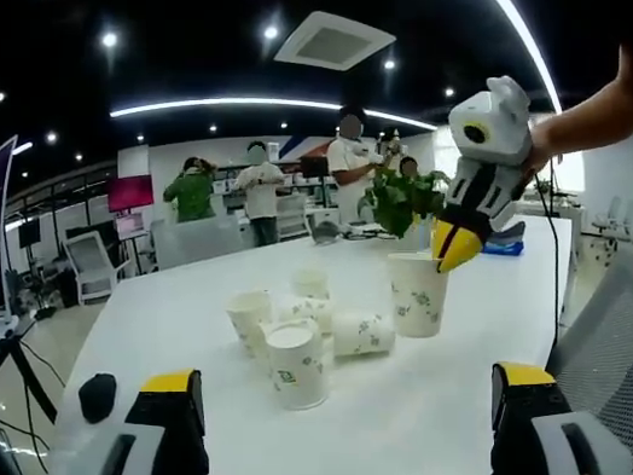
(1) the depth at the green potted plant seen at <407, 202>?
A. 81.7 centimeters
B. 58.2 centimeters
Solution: A.
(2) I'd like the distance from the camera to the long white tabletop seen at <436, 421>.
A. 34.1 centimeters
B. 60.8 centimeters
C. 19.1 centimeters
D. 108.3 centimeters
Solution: C.
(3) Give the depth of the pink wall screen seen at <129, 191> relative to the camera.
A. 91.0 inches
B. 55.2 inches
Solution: A.
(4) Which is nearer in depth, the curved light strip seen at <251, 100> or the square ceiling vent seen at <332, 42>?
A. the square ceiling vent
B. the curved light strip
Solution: A.
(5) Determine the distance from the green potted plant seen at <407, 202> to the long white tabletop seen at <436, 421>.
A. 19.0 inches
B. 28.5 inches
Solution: B.
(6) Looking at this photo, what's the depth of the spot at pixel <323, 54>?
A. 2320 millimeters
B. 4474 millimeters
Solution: A.
